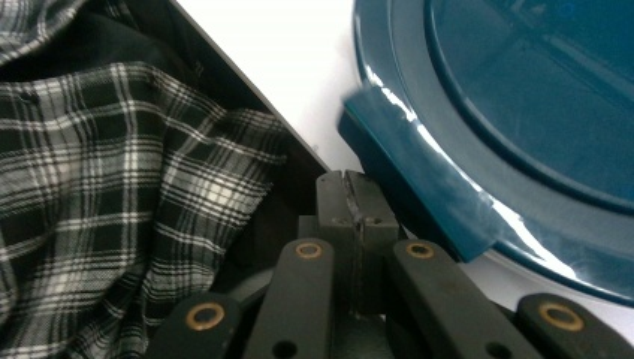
Does the spot at [308, 261] sit beyond the 1.5 inches mark from the camera? Answer: yes
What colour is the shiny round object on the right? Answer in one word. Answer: Blue
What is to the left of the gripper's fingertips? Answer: A checked cloth
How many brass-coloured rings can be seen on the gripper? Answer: There are four brass-coloured rings.
From where the camera is, is the spot at [151, 114] the more distant one compared to the spot at [410, 320]? Answer: yes
Which of the spot at [332, 274] and the black-and-white checked cloth at [112, 186] is at the front, depth-wise? Answer: the spot at [332, 274]
If you stretched a string from the black-and-white checked cloth at [112, 186] straight to the spot at [308, 261], how long would it be? Roughly is fine. Answer: 8 inches
